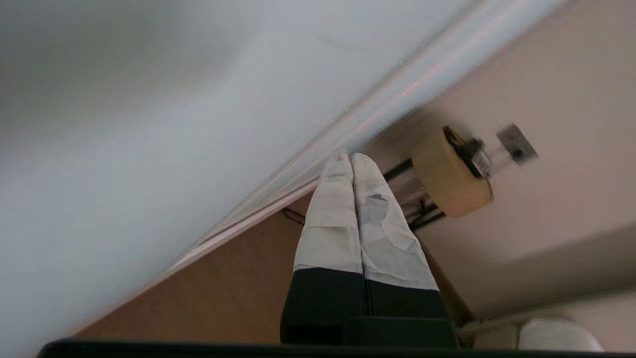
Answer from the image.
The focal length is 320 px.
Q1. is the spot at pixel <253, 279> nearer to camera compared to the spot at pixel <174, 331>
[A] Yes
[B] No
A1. B

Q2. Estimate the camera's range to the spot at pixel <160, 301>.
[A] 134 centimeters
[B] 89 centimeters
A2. B

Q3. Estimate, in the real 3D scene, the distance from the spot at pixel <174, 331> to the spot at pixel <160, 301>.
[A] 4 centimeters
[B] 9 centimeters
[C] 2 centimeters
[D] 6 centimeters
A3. B

